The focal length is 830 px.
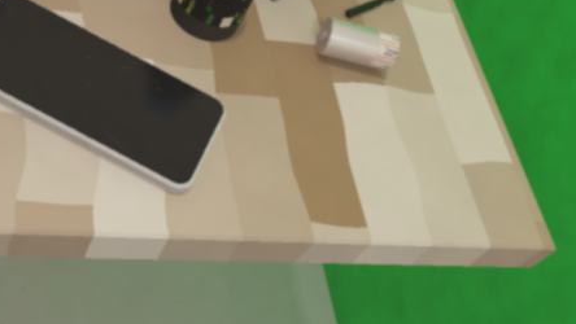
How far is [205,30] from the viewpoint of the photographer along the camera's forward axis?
1.747ft

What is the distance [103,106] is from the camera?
46.7 centimetres

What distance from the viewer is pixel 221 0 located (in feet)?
1.678

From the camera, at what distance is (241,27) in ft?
1.841

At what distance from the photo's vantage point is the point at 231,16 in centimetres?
52.6

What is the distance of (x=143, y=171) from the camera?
45.6 cm
